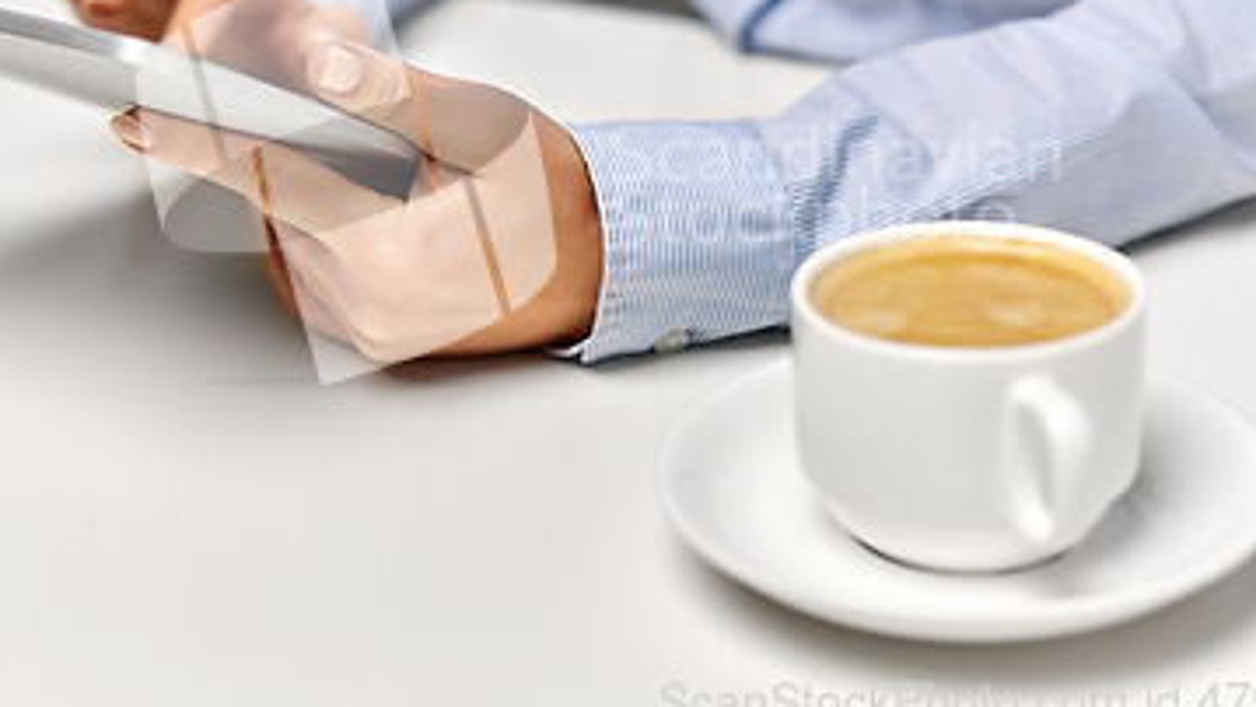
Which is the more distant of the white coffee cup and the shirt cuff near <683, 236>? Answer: My answer is the shirt cuff.
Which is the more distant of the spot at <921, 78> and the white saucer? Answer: My answer is the spot at <921, 78>.
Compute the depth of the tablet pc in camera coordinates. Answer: About 0.670 m from the camera.
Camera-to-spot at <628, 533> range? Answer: It's roughly 0.661 m from the lens.
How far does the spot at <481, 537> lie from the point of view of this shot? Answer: I'd estimate 0.659 m.
